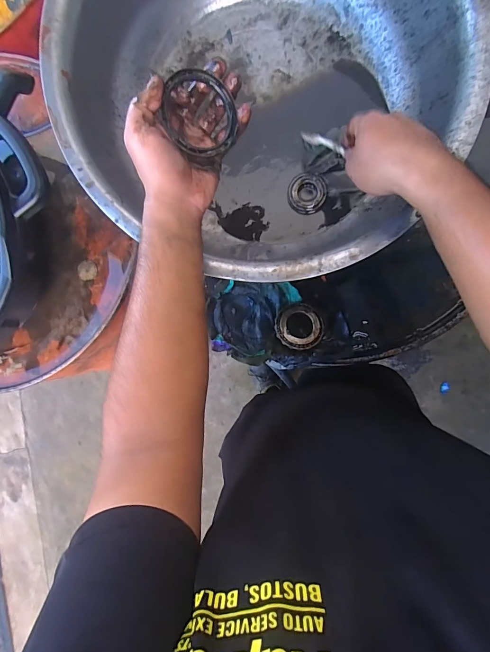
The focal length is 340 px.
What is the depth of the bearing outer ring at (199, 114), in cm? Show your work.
Edges: (201, 69), (201, 159)
True size ≈ 9.3 cm
Apparent size = 159 - 69 = 90 px
Depth = focal length · true size / apparent size = 340 · 9.3 / 90 = 35.1 cm
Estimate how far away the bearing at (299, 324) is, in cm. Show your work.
Edges: (274, 327), (324, 327)
True size ≈ 7.2 cm
Apparent size = 324 - 274 = 50 px
Depth = focal length · true size / apparent size = 340 · 7.2 / 50 = 49.0 cm
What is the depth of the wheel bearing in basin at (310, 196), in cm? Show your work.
Edges: (307, 173), (307, 215)
True size ≈ 6.4 cm
Apparent size = 215 - 173 = 42 px
Depth = focal length · true size / apparent size = 340 · 6.4 / 42 = 51.8 cm
